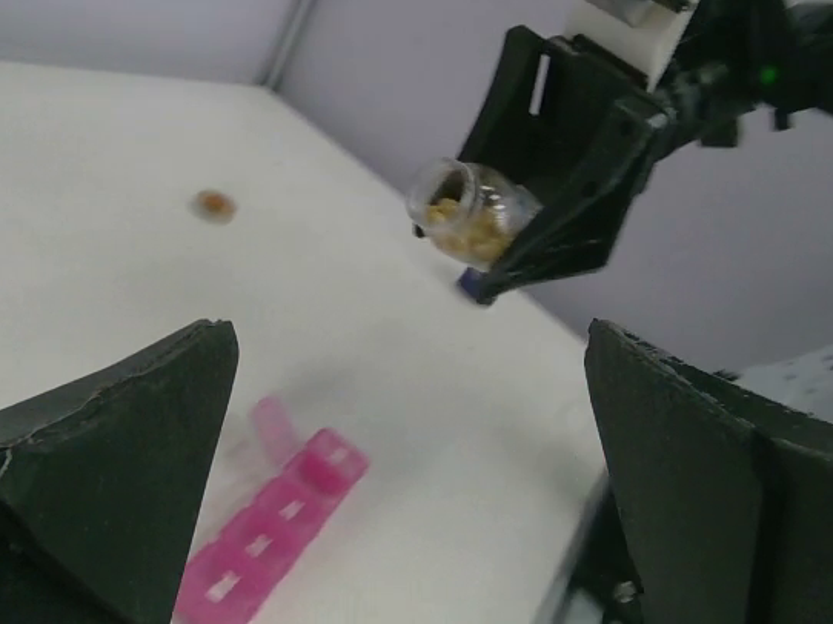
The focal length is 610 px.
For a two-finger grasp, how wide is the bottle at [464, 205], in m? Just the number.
0.057

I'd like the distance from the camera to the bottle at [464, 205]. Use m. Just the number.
0.287

